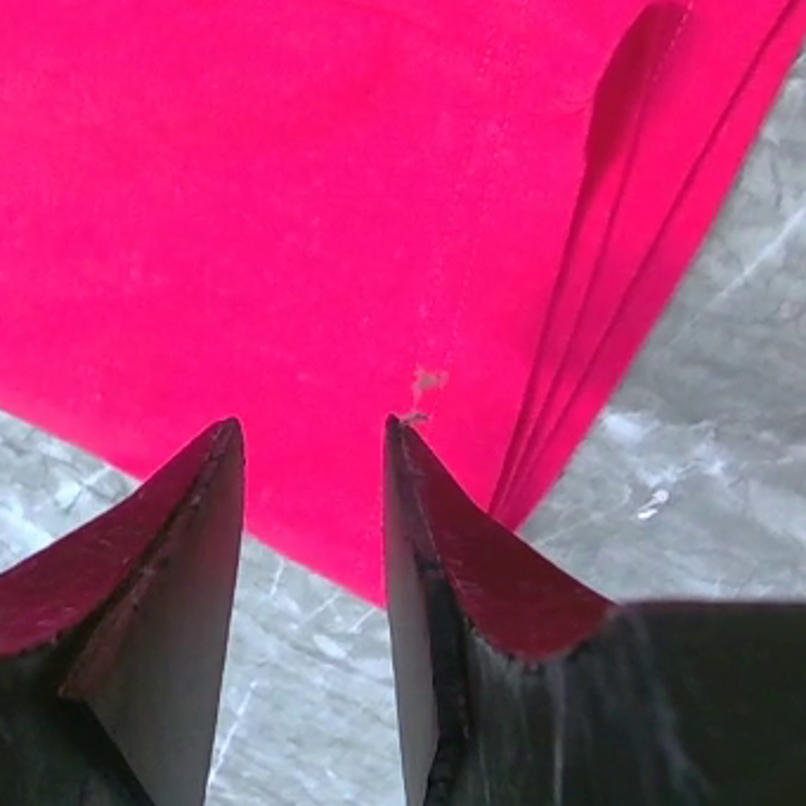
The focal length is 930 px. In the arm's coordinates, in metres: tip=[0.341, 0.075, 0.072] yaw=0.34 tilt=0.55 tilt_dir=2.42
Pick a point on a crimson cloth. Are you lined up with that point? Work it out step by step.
Crimson cloth: pixel (152, 102)
Where the gripper would land: (395, 317)
Gap right in the picture ≈ -0.051 m
Gap up in the picture ≈ 0.044 m
Picture right, in the arm's axes = (cos(yaw), sin(yaw)) = (cos(0.34), sin(0.34)) = (0.943, 0.333)
Picture up, in the arm's axes = (-sin(yaw), cos(yaw)) = (-0.333, 0.943)
Move = gap right · picture right + gap up · picture up = -0.051 · (0.943, 0.333) + 0.044 · (-0.333, 0.943) = (-0.063, 0.025) m
Target = tip + move = (0.341, 0.075) + (-0.063, 0.025) = (0.278, 0.100) m
Distance to move = √((-0.063)² + 0.025²) = 0.068 m
Lined up (within 0.02 m)? 0.068 ≥ 0.02, so no
